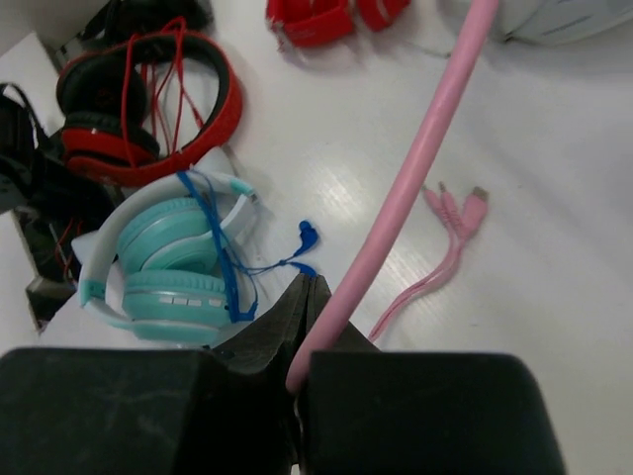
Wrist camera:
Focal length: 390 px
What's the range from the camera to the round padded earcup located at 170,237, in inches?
12.2 inches
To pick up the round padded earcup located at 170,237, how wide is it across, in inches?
3.0 inches
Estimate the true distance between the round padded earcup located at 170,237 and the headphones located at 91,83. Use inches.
7.7 inches
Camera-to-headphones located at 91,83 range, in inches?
14.9 inches
